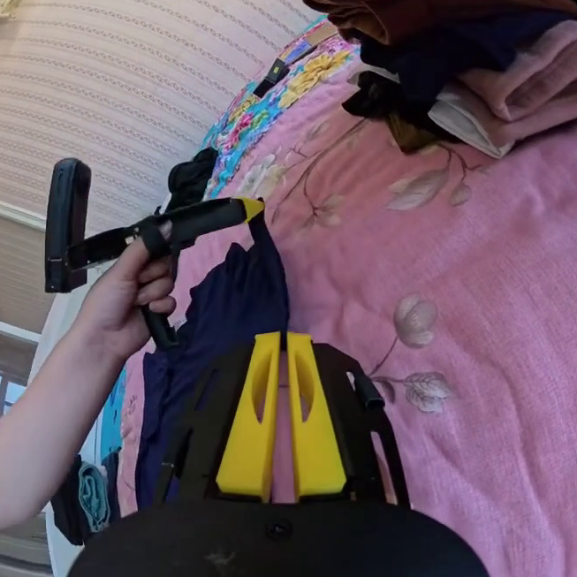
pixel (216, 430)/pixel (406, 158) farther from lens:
pixel (406, 158)
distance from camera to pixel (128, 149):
1.255 metres
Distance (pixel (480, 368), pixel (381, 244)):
0.107 metres
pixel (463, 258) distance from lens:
0.124 metres
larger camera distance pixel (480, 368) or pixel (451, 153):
pixel (451, 153)
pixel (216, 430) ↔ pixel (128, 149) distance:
1.799 metres
